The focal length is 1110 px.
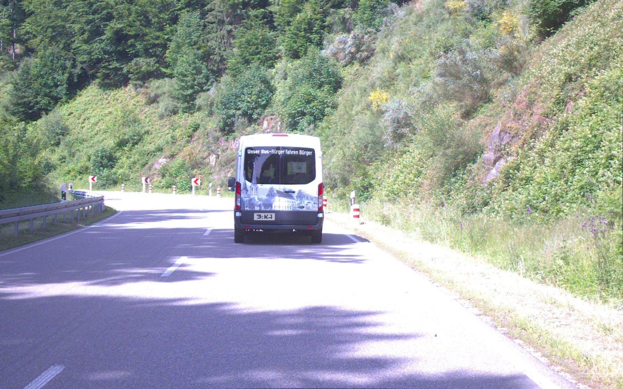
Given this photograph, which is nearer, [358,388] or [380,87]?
[358,388]

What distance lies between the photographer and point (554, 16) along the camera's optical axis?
41027 millimetres

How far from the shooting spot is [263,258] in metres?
20.4

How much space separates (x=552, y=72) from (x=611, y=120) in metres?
8.48

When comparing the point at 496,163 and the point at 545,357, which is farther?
the point at 496,163

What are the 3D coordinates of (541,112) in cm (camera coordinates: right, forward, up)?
(642, 3078, 215)

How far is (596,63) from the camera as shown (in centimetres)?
2850

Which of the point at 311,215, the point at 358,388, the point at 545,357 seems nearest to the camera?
the point at 358,388

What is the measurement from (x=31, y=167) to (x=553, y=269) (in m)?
41.6

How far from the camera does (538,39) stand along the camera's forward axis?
141ft

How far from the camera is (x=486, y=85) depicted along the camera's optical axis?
3791 cm

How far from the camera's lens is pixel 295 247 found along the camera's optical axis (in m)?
23.5

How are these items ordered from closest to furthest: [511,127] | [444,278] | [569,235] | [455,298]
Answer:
1. [455,298]
2. [444,278]
3. [569,235]
4. [511,127]

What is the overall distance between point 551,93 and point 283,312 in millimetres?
19624

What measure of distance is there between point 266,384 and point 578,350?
3075mm

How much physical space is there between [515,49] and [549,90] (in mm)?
7187

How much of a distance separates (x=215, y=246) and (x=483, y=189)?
27.7ft

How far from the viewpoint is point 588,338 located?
10.5 metres

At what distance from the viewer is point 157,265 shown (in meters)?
18.8

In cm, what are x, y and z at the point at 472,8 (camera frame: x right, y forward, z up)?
(1004, 6834, 1114)

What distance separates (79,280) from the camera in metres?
16.0

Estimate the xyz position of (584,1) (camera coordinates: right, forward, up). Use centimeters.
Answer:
(997, 4034, 682)

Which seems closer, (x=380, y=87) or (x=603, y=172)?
(x=603, y=172)
